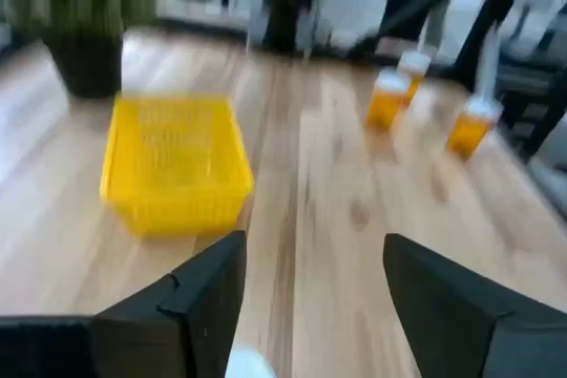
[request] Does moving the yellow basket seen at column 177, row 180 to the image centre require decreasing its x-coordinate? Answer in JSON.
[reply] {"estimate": "no"}
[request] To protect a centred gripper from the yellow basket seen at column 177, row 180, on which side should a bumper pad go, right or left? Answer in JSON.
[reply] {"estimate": "left"}
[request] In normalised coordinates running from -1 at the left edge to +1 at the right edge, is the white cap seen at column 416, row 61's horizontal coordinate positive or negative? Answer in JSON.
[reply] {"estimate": "positive"}
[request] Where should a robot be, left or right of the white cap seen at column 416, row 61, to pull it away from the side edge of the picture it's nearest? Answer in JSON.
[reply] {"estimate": "left"}
